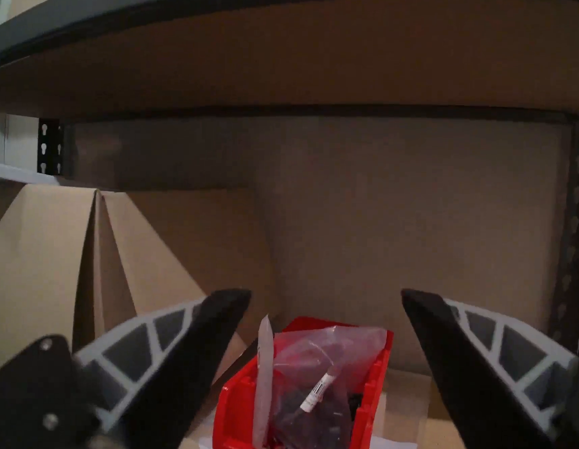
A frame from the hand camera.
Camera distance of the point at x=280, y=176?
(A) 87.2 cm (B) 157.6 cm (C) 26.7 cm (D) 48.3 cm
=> D
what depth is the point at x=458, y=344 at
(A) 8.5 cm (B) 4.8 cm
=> A
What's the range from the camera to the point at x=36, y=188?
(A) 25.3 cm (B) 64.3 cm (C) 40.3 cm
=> A
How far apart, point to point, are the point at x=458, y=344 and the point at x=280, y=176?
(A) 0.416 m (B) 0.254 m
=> A
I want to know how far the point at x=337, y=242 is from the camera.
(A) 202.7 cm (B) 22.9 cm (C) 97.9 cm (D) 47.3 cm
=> D
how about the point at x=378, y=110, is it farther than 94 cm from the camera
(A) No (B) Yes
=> A
